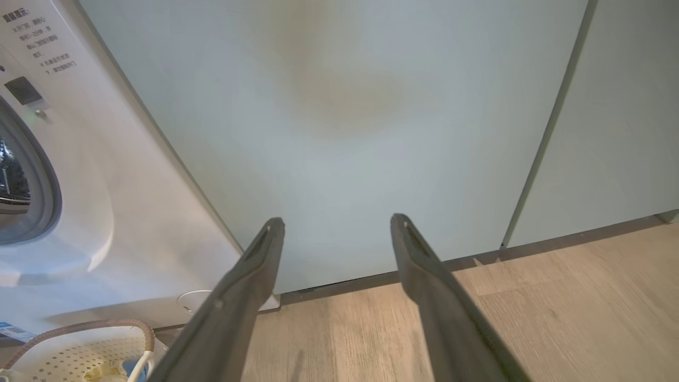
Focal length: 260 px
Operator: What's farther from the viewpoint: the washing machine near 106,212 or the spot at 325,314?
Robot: The spot at 325,314.
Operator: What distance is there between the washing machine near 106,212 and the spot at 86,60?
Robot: 18.9cm.
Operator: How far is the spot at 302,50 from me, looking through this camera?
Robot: 21.0cm.
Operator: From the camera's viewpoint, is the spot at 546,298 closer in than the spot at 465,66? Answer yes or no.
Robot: No.
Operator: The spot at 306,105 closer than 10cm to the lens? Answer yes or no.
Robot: No.
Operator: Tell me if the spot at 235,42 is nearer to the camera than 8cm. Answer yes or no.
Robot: No.
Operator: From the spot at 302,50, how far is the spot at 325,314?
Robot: 46.8cm.
